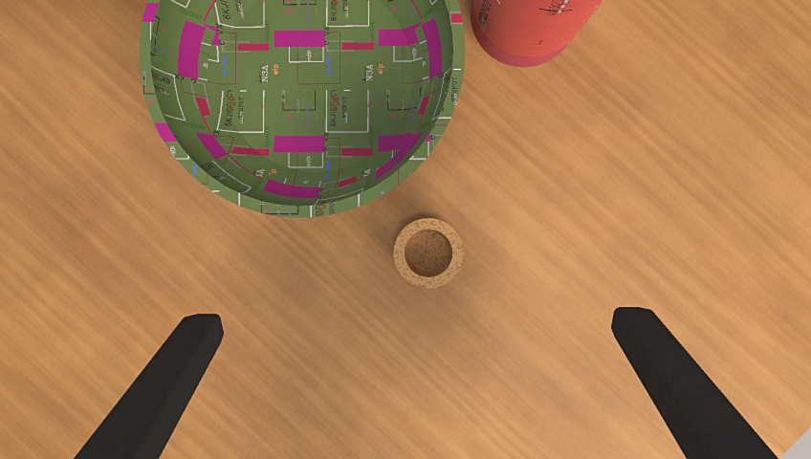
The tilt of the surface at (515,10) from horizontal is 90°.
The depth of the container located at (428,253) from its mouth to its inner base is 1.6 cm.
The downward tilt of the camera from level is 88°.
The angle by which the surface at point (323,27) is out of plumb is 90°.
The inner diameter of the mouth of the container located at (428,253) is 2.1 cm.
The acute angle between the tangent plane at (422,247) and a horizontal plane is 0°.
